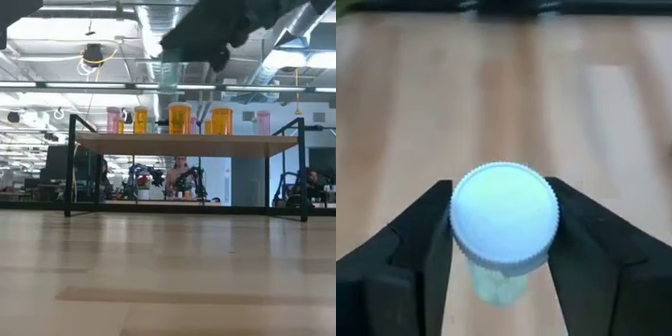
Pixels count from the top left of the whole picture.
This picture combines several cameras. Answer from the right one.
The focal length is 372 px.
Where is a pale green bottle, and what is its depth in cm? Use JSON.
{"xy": [502, 224], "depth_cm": 8.7}
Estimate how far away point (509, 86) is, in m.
0.42
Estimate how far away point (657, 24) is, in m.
0.49
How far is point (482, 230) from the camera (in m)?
0.09
